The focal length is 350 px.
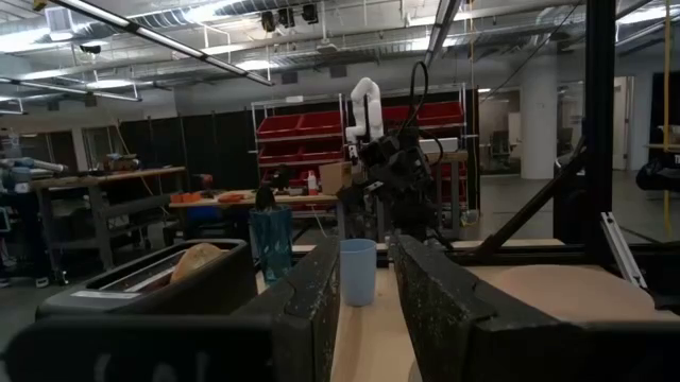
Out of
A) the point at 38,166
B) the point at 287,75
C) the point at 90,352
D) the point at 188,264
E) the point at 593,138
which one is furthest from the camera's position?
the point at 287,75

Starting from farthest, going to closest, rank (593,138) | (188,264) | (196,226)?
(196,226), (593,138), (188,264)

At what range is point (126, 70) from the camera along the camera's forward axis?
464.8 centimetres

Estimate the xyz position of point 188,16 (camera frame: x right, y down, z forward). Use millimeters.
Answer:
(-1489, -1725, 3297)

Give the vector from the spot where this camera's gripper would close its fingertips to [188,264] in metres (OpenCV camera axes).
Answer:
(-0.183, 0.060, 0.274)

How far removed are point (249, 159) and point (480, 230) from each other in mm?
2443

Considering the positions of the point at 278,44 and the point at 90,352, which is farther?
the point at 278,44

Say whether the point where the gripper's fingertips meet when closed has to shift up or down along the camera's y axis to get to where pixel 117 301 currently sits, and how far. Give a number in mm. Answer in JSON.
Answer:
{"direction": "down", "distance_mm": 74}

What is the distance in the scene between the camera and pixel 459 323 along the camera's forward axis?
62 millimetres

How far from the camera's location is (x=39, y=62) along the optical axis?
14.047 ft

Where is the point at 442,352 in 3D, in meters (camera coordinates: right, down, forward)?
(0.021, 0.033, 0.071)

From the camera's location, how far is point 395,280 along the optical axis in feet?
2.27

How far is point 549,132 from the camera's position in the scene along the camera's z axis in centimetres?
462.5

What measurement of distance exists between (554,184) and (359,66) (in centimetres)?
457.2

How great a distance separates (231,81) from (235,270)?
5009 mm

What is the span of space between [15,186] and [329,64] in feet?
12.62

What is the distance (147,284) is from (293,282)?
356mm

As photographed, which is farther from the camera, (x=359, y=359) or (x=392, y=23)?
(x=392, y=23)

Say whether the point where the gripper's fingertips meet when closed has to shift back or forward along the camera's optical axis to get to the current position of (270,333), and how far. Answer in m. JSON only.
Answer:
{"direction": "back", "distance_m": 0.074}

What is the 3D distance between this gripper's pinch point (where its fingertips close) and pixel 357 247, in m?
0.52

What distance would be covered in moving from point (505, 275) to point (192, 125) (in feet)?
13.12

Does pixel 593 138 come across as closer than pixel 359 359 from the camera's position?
No

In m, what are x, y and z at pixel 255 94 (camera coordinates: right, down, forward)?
(-1.245, -1.427, 4.913)

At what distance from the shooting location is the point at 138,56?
436.0 centimetres

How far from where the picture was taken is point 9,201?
3420mm

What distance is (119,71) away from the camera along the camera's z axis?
4.65 metres

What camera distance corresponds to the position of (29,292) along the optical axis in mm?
3140
